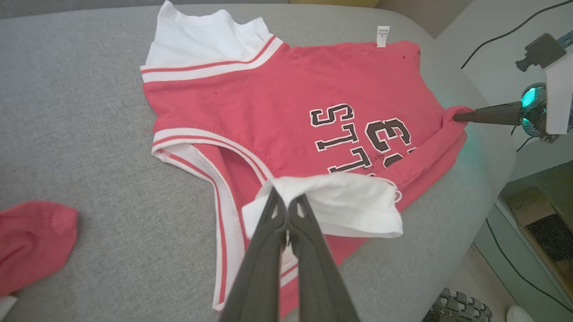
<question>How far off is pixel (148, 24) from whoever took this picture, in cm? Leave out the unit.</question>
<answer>24.2</answer>
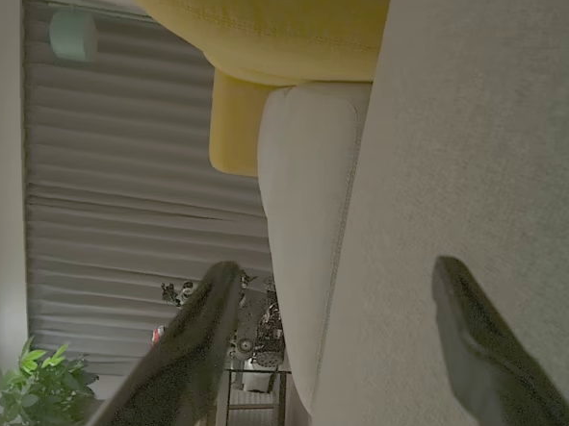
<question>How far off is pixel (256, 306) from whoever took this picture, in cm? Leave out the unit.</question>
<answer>354.0</answer>
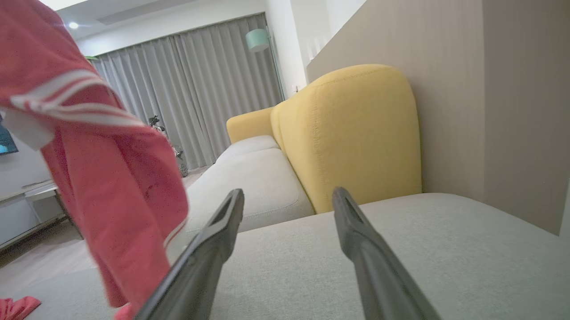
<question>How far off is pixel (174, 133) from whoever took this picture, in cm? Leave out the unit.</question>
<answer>360.7</answer>
